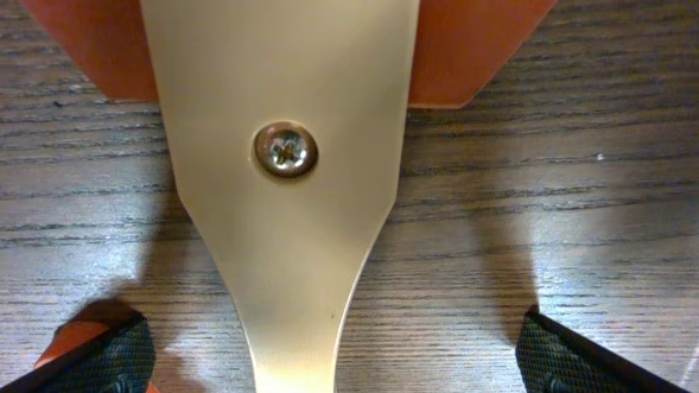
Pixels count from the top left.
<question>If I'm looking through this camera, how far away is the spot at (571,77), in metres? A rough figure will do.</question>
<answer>0.07 m.</answer>
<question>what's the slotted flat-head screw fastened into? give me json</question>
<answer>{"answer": "it's fastened into the tan tapered piece, but the screw has a cross-shaped recess, not a single flat slot"}</answer>
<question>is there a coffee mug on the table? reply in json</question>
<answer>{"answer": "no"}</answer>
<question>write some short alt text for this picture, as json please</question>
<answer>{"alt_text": "close-up of a tan tapered piece with a screw in it, with orange-red parts behind it, over a dark wood-grain surface, and dark gripper fingertips at the bottom corners"}</answer>
